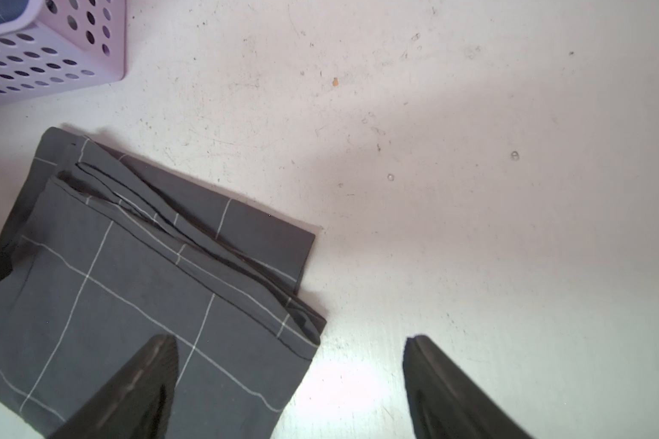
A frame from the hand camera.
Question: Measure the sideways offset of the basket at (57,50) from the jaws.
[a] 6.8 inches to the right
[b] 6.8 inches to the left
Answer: [b]

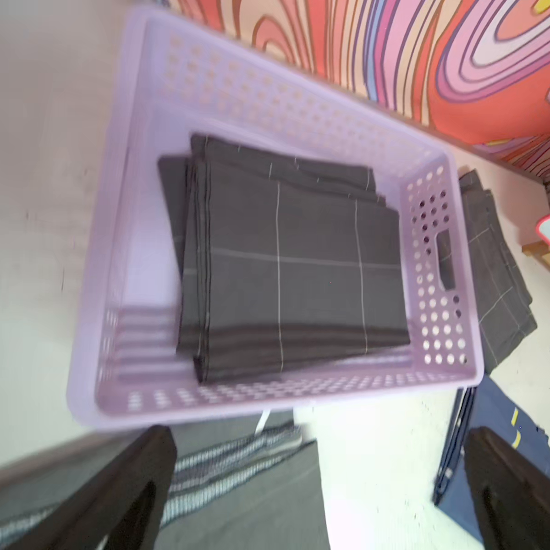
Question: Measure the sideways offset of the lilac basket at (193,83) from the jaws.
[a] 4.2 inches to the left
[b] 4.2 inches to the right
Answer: [a]

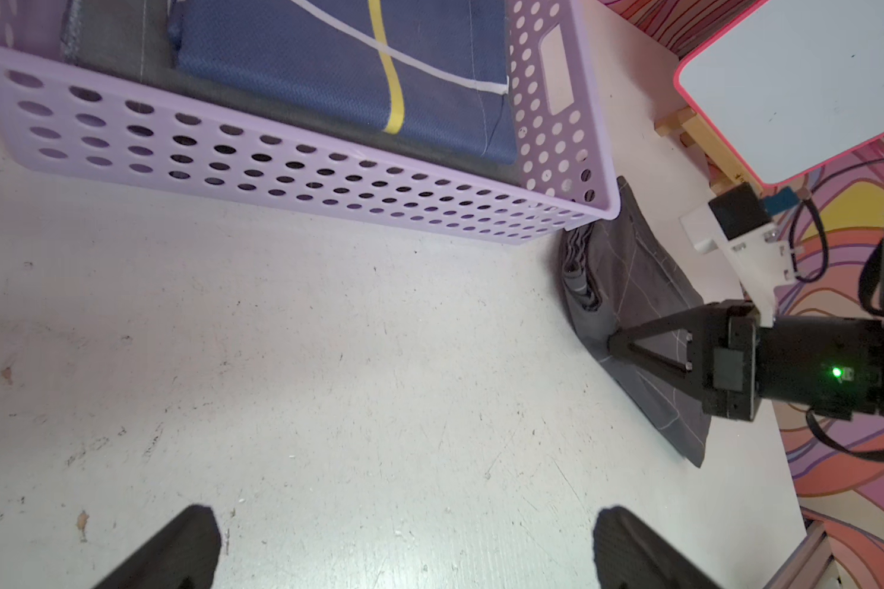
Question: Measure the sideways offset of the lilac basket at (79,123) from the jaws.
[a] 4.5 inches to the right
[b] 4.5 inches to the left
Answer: [b]

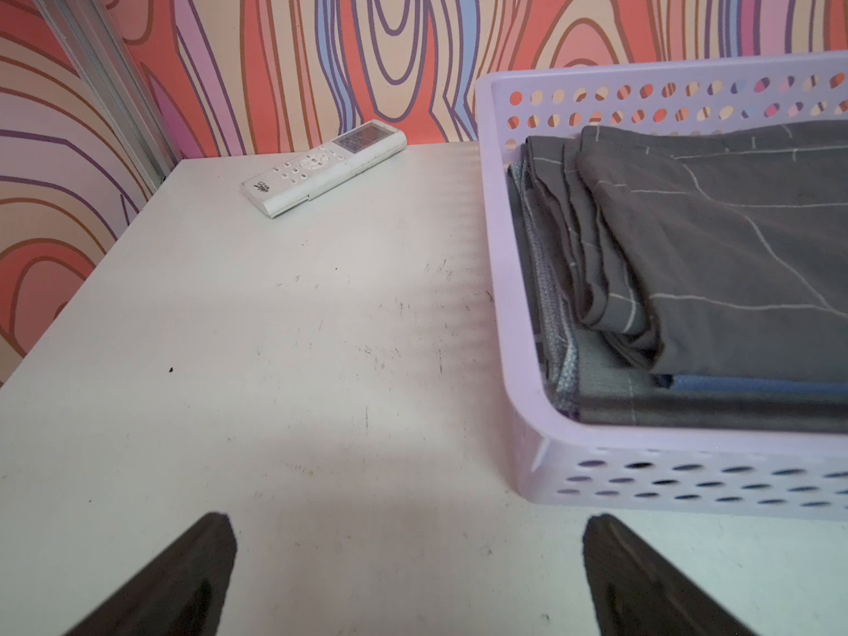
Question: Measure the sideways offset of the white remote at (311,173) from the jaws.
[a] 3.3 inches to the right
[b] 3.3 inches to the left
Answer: [b]

